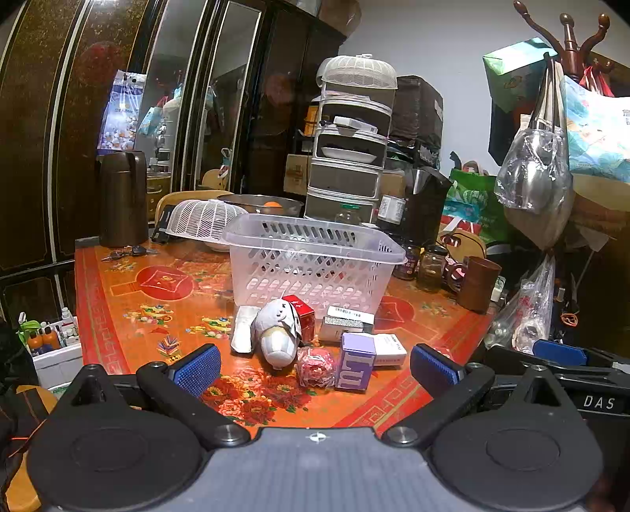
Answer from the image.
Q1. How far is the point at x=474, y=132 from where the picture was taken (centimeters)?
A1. Roughly 122.0 cm.

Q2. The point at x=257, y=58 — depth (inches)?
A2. Roughly 46.4 in.

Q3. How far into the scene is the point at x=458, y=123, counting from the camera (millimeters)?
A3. Roughly 1262 mm.

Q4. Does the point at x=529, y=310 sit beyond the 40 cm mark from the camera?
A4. Yes.

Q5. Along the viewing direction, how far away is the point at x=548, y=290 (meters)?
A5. Roughly 0.649 m.

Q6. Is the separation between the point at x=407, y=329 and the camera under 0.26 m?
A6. No.

